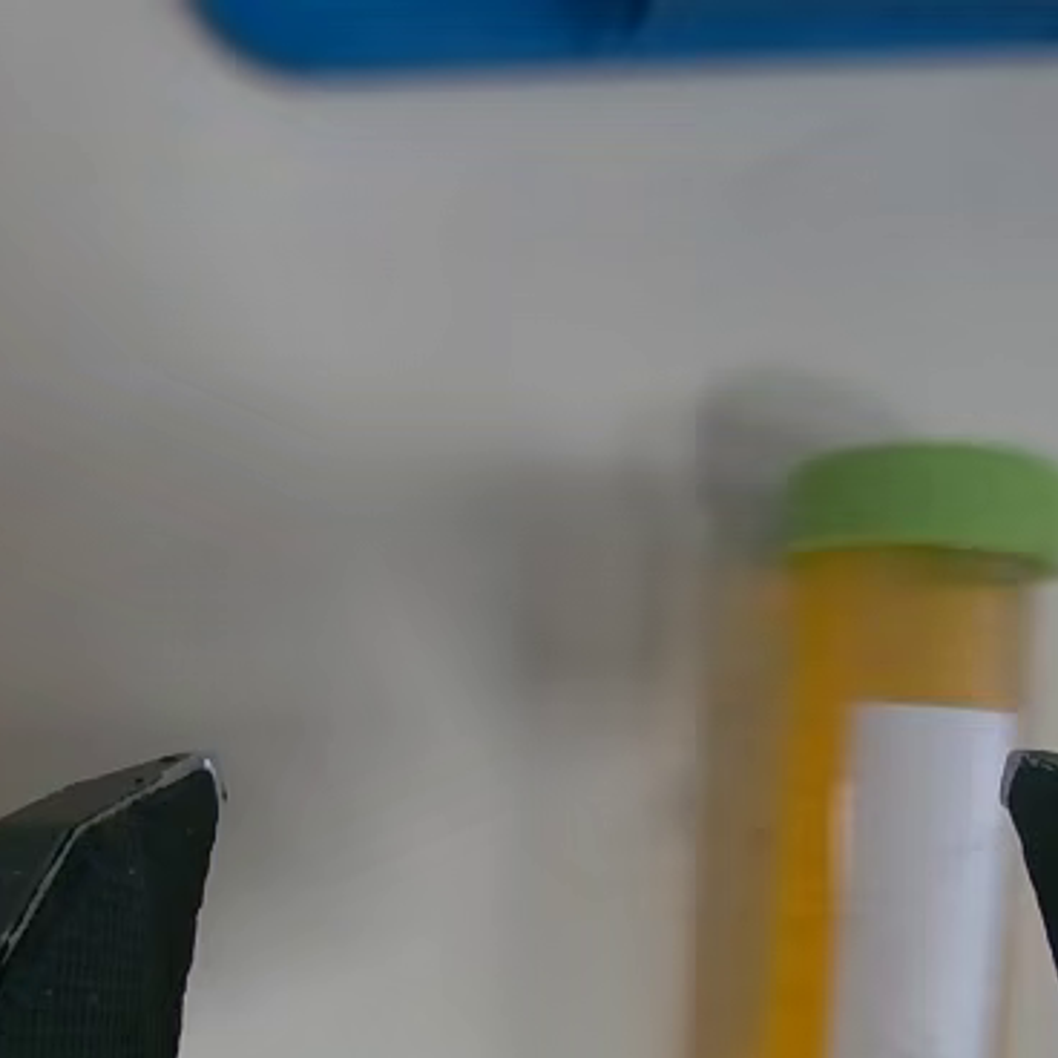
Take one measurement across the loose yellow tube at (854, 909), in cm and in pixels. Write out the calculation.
Physical size ≈ 2.6 cm
Edge pixels: (772, 904), (1002, 919)
Size in the image = √((1002 - 772)² + (919 - 904)²) = 230 px
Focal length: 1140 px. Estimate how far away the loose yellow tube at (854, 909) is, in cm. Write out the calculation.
Depth = focal length × physical size / size in the image = 1140 × 2.6 / 230 = 12.9 cm
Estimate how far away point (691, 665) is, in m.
0.148
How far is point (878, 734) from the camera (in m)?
0.129
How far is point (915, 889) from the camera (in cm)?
12.7
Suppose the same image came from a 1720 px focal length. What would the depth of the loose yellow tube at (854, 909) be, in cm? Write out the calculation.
Depth = focal length × physical size / size in the image = 1720 × 2.6 / 230 = 19.4 cm
